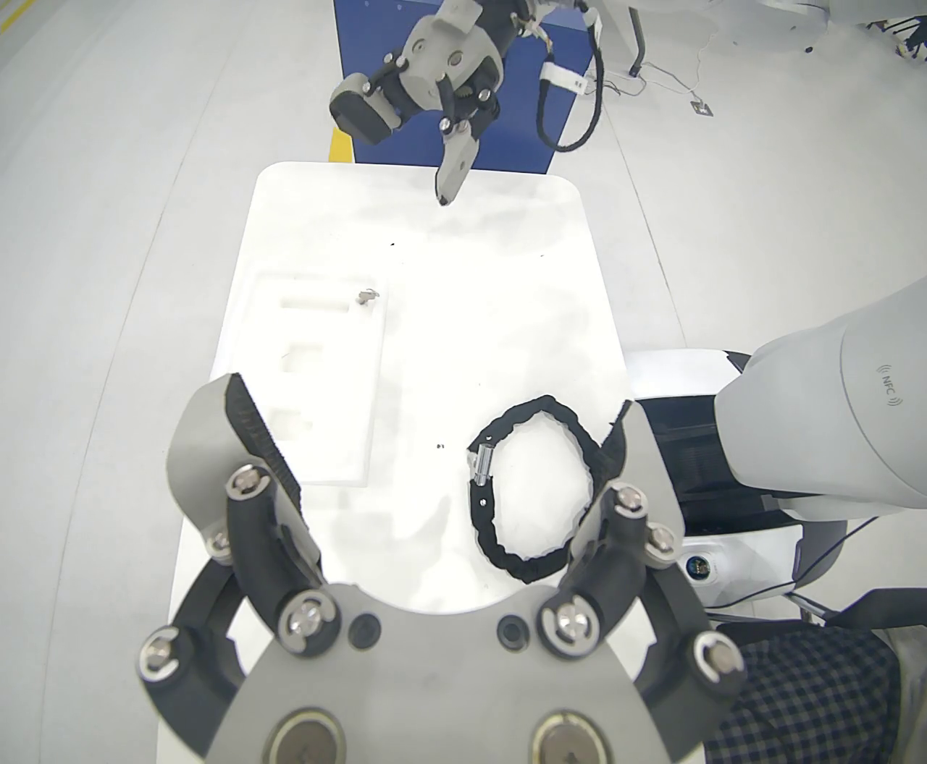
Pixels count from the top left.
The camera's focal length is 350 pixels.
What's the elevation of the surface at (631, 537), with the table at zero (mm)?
370 mm
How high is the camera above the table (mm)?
447 mm
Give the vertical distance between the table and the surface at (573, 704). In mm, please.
387 mm
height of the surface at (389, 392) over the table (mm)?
0 mm
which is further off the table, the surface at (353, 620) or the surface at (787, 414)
The surface at (353, 620)
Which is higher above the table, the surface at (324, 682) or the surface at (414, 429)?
The surface at (324, 682)
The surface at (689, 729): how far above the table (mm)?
384 mm
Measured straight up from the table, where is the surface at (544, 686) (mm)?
385 mm
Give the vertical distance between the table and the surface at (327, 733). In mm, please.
386 mm
